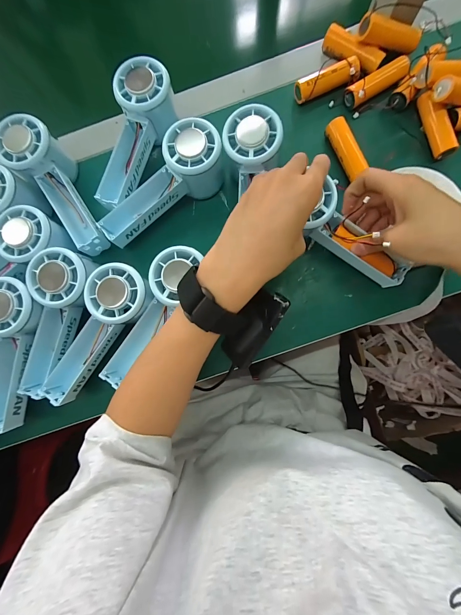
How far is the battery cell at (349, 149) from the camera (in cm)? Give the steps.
Edge pixels: (331, 120), (360, 174)
Actual size ≈ 6.8 cm
Size in the image = √((360 − 331)² + (174 − 120)²) = 61 px
Focal length ≈ 270 px
Depth = focal length × actual size / size in the image = 270 × 6.8 / 61 = 30.1 cm
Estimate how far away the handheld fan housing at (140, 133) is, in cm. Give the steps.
Edge pixels: (135, 56), (110, 210)
Actual size ≈ 16.3 cm
Size in the image = √((135 − 110)² + (210 − 56)²) = 156 px
Depth = focal length × actual size / size in the image = 270 × 16.3 / 156 = 28.2 cm
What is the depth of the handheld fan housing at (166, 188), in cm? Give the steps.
Edge pixels: (212, 124), (120, 248)
Actual size ≈ 16.6 cm
Size in the image = √((212 − 120)² + (248 − 124)²) = 154 px
Depth = focal length × actual size / size in the image = 270 × 16.6 / 154 = 29.1 cm
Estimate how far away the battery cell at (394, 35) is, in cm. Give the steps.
Edge pixels: (359, 24), (419, 43)
Actual size ≈ 6.9 cm
Size in the image = √((419 − 359)² + (43 − 24)²) = 63 px
Depth = focal length × actual size / size in the image = 270 × 6.9 / 63 = 29.6 cm
